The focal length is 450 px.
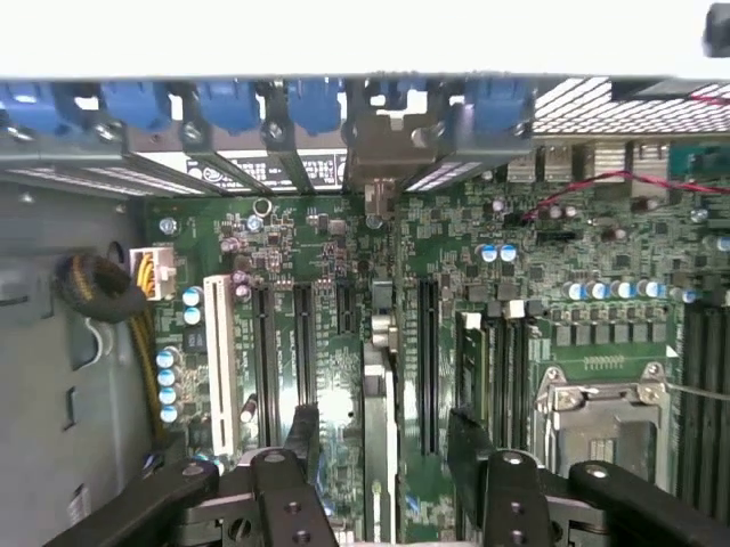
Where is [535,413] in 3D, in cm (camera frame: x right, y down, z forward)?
(9.0, 7.1, 23.5)

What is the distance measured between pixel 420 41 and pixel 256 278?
16.7 centimetres

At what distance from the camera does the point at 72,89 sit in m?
0.101

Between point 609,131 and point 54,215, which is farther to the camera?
point 609,131

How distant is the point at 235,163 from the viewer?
133mm

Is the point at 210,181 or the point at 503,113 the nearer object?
the point at 503,113

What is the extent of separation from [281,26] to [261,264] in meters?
0.160

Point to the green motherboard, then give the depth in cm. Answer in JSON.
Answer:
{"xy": [570, 228], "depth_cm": 22.9}

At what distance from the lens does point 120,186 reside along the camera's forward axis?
164 mm

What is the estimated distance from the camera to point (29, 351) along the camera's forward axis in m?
0.144

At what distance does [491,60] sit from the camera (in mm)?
72

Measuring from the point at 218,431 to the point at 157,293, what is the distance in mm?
72

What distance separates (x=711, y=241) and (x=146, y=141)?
268 millimetres

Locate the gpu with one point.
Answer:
[382,377]

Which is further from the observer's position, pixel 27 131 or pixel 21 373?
pixel 21 373

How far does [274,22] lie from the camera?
69mm

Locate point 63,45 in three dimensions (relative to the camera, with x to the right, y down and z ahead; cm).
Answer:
(-4.6, -3.6, 6.8)

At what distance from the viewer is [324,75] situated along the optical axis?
0.236 feet

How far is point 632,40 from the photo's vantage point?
0.073 m
